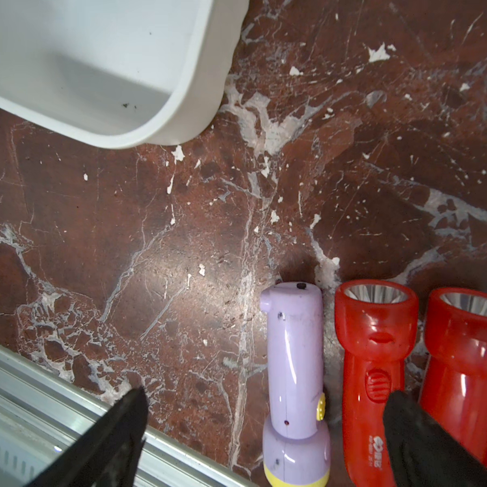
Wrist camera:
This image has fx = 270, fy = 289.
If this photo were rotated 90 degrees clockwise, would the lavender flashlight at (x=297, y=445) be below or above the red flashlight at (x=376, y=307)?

Above.

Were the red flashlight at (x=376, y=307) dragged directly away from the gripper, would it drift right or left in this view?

Right.

